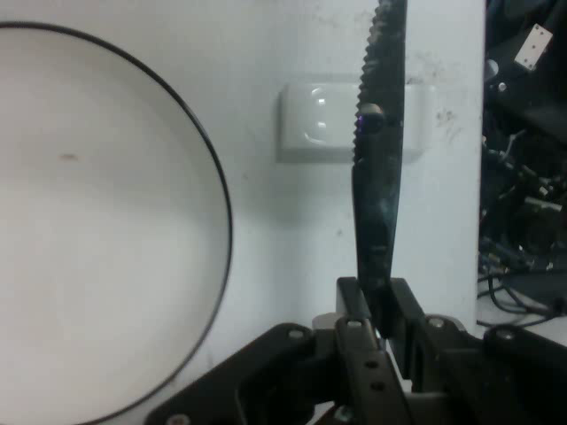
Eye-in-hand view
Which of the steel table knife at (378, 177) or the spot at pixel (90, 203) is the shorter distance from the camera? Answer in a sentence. Of the two, the steel table knife at (378, 177) and the spot at pixel (90, 203), the one nearest the camera is the steel table knife at (378, 177).
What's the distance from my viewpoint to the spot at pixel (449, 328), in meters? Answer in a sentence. The z-distance from the camera to the spot at pixel (449, 328) is 0.14 meters.
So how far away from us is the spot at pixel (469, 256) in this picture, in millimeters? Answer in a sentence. The spot at pixel (469, 256) sits 286 millimeters from the camera.
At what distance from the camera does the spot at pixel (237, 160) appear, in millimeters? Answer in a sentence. The spot at pixel (237, 160) lies at roughly 274 millimeters from the camera.
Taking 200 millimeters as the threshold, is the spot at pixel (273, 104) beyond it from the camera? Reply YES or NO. YES
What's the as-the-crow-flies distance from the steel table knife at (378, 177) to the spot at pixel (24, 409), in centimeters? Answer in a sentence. The steel table knife at (378, 177) and the spot at pixel (24, 409) are 22 centimeters apart.
